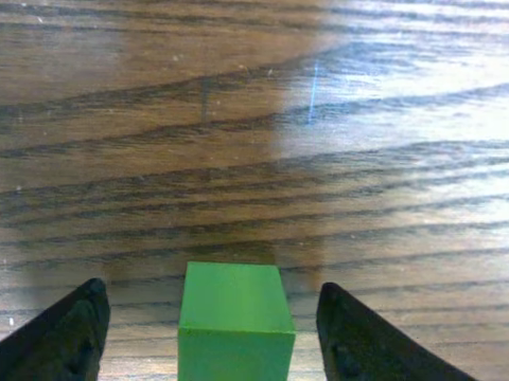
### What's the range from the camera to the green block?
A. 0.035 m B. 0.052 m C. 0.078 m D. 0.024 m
C. 0.078 m

